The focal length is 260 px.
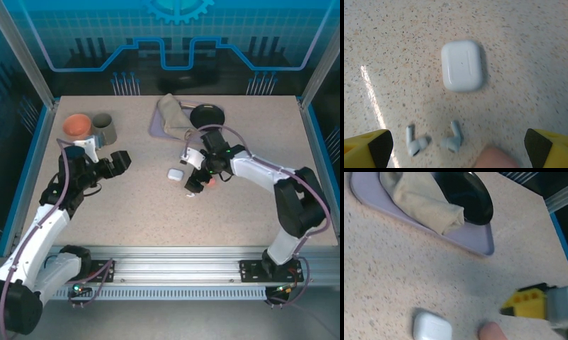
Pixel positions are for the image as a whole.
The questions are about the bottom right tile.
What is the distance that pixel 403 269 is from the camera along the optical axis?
37.5cm

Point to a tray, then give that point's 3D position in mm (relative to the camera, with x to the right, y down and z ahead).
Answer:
(362, 183), at (-141, -111, 385)

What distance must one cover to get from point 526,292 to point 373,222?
232mm

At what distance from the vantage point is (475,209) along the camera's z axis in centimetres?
55.7

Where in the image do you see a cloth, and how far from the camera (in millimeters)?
(409, 176), 414 millimeters

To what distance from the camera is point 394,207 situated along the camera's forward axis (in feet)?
1.341

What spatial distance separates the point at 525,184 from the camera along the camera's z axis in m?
0.837

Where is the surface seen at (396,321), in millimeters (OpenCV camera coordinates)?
(-76, 85, 332)

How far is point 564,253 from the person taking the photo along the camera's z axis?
86.6 cm

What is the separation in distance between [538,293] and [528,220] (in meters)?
0.440

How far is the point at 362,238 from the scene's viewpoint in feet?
1.140

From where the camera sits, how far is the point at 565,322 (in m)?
0.250

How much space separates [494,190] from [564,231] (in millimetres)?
351

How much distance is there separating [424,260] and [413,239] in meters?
0.038

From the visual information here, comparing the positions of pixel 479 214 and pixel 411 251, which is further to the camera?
pixel 479 214

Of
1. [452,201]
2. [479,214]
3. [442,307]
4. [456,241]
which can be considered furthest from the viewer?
[479,214]

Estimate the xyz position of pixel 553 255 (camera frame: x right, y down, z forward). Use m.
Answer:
(0.263, -0.001, 0.765)

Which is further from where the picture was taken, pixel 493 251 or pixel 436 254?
pixel 493 251

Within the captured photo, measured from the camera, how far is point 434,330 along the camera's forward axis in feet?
1.121
